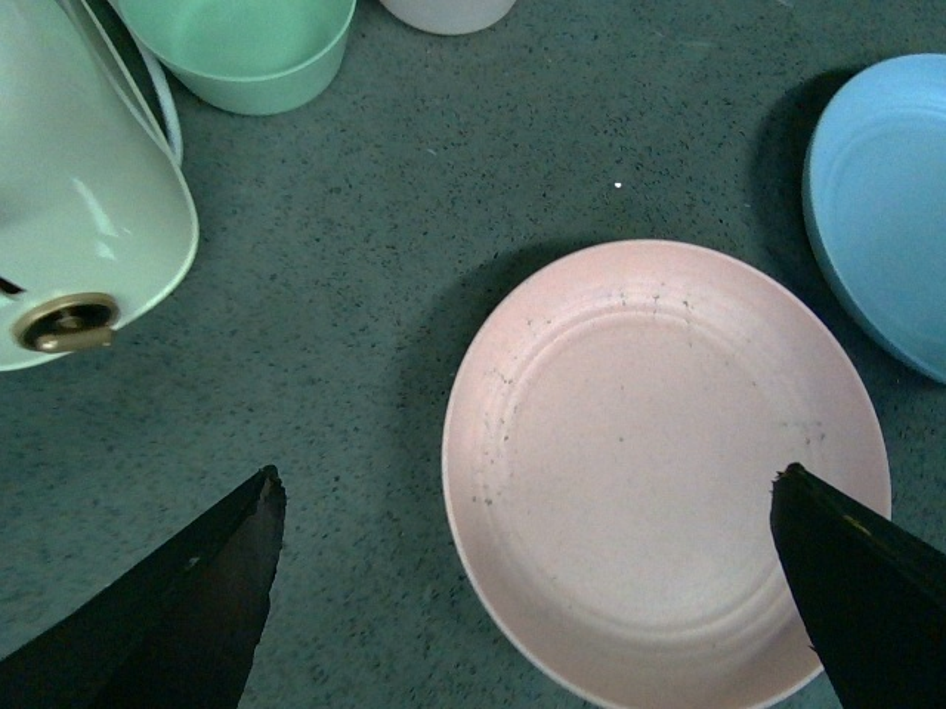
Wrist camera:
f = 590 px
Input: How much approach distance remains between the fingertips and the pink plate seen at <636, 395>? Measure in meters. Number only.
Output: 0.178
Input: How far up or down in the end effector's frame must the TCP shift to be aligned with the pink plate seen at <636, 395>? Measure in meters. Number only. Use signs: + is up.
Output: -0.098
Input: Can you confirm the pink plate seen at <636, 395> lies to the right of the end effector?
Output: yep
